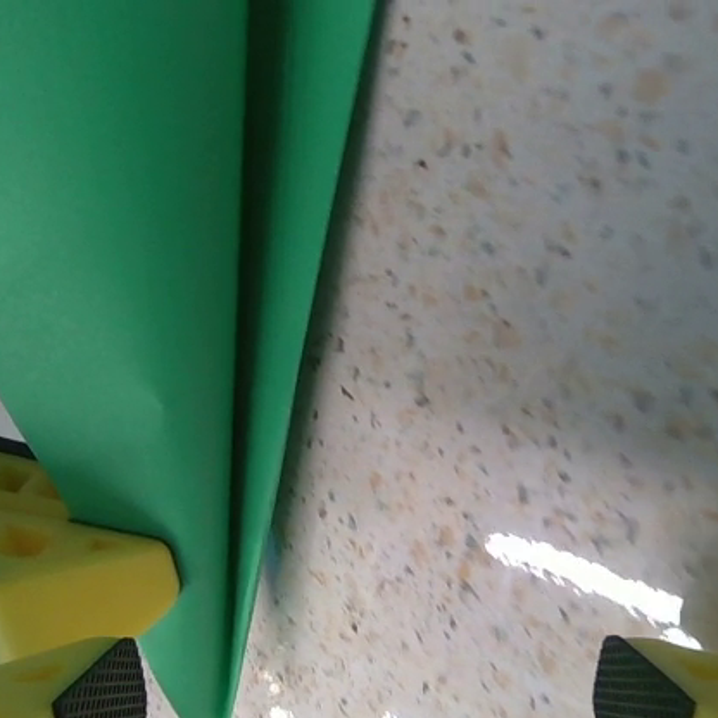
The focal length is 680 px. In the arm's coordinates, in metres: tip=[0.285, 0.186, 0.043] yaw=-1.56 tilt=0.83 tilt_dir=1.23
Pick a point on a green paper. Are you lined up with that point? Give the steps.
Green paper: pixel (87, 220)
Going straight down, the gripper lands at: (522, 586)
Error right in the image: about -0.054 m
Error up in the image: about 0.064 m
Image right, in the arm's axes = (cos(yaw), sin(yaw)) = (cos(-1.56), sin(-1.56)) = (0.011, -1.000)
Image up, in the arm's axes = (-sin(yaw), cos(yaw)) = (1.000, 0.011)
Move = error right * image right + error up * image up = -0.054 * (0.011, -1.000) + 0.064 * (1.000, 0.011) = (0.063, 0.055) m
Target = tip + move = (0.285, 0.186) + (0.063, 0.055) = (0.348, 0.241) m
Length of the move = sqrt(0.063^2 + 0.055^2) = 0.084 m
Lined up (within 0.02 m)? 0.084 >= 0.02, so no
